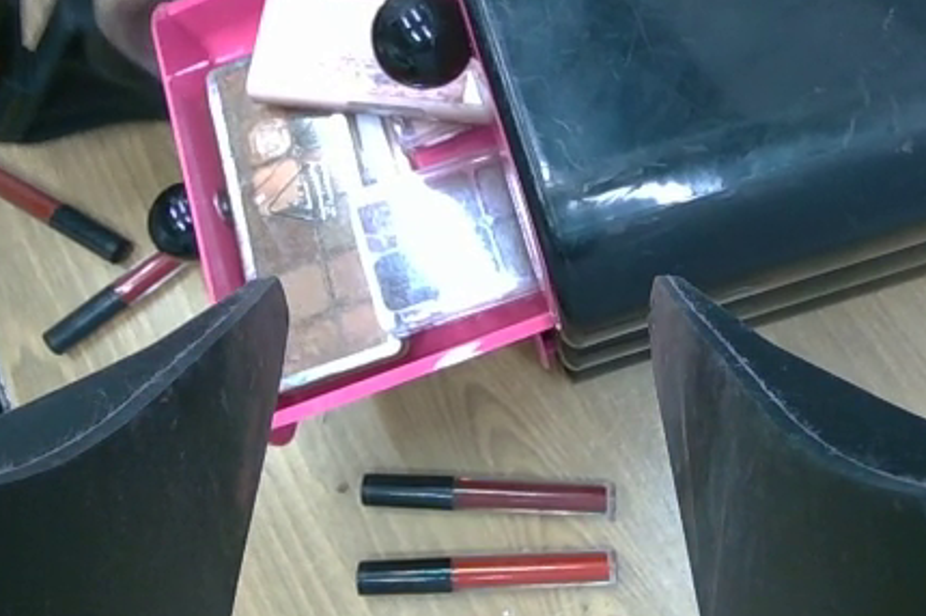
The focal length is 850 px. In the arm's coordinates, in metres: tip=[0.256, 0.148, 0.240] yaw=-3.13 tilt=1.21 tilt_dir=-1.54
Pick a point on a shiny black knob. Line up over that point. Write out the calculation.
Shiny black knob: at (423, 52)
Where the gripper would land: (518, 409)
Gap right in the image ≈ -0.018 m
Gap up in the image ≈ 0.085 m
Image right, in the arm's axes = (cos(yaw), sin(yaw)) = (cos(-3.13), sin(-3.13)) = (-1.000, -0.012)
Image up, in the arm's axes = (-sin(yaw), cos(yaw)) = (0.012, -1.000)
Move = gap right × image right + gap up × image up = -0.018 × (-1.000, -0.012) + 0.085 × (0.012, -1.000) = (0.019, -0.085) m
Goal = tip + move = (0.256, 0.148) + (0.019, -0.085) = (0.275, 0.063) m
Length of the move = √(0.019² + (-0.085)²) = 0.087 m
Lined up to begin with (within 0.02 m)? 0.087 ≥ 0.02, so no
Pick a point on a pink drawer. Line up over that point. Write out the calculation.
Pink drawer: at (203, 31)
Where the gripper would land: (518, 409)
Gap right in the image ≈ -0.122 m
Gap up in the image ≈ 0.144 m
Image right, in the arm's axes = (cos(yaw), sin(yaw)) = (cos(-3.13), sin(-3.13)) = (-1.000, -0.012)
Image up, in the arm's axes = (-sin(yaw), cos(yaw)) = (0.012, -1.000)
Move = gap right × image right + gap up × image up = -0.122 × (-1.000, -0.012) + 0.144 × (0.012, -1.000) = (0.124, -0.143) m
Goal = tip + move = (0.256, 0.148) + (0.124, -0.143) = (0.380, 0.005) m
Length of the move = √(0.124² + (-0.143)²) = 0.189 m
Lined up to begin with (within 0.02 m)? 0.189 ≥ 0.02, so no
